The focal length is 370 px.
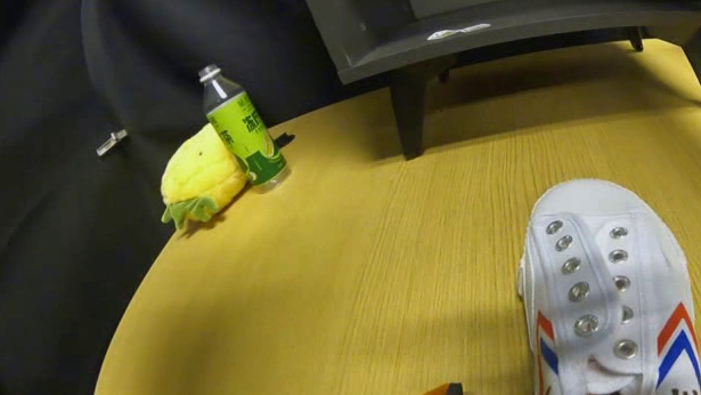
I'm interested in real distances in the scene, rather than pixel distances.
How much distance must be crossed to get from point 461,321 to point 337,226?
182mm

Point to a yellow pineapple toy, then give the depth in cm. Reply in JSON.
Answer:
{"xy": [201, 179], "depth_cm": 56.9}

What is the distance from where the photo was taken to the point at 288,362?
26.0 centimetres

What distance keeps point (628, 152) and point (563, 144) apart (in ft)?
0.211

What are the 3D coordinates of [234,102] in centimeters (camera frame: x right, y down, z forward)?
(-17.1, -14.6, 48.9)

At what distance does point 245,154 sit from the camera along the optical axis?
1.696 ft

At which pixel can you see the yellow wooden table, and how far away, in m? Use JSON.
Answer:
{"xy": [360, 299], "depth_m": 0.274}

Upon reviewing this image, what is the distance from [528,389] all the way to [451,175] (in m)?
0.239

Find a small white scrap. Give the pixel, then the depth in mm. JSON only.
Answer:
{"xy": [466, 30], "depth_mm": 301}

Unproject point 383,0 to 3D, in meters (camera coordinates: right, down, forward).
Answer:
(0.013, -0.286, 0.423)

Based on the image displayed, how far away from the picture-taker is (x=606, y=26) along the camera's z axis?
22.9 centimetres

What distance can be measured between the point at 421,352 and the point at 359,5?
1.249 ft

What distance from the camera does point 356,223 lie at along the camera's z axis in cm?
35.8

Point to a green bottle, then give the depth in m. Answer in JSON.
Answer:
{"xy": [241, 126], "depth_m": 0.506}

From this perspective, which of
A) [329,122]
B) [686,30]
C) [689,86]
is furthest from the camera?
[329,122]

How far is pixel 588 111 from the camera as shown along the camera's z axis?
1.100 feet

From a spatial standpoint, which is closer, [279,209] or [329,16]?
[329,16]

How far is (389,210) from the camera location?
348mm

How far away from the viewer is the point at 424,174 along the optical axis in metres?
0.371

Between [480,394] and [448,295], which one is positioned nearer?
[480,394]

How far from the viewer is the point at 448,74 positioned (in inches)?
24.02
